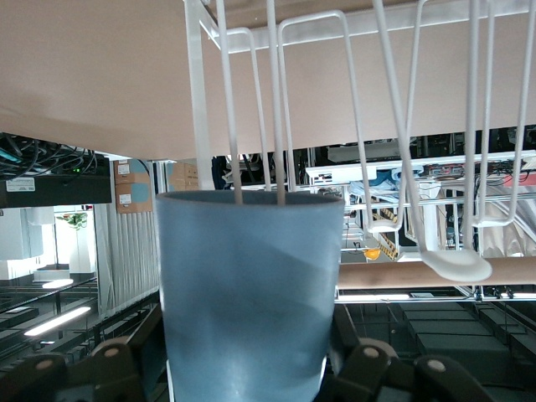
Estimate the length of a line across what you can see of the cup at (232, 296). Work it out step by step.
True size: about 6.6 cm
Endpoints: (162, 296), (334, 296)
Size in the image = 334 - 162 = 172 px
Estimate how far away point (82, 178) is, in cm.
77.5
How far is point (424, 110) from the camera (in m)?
0.527
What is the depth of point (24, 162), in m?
0.561
